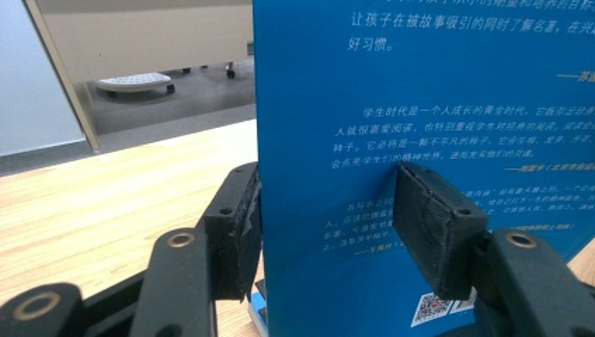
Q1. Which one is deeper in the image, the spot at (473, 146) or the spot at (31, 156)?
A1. the spot at (31, 156)

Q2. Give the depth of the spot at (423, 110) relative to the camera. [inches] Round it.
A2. 4 in

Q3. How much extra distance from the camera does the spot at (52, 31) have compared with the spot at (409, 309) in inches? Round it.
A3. 37 in

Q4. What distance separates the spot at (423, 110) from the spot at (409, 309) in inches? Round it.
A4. 5 in

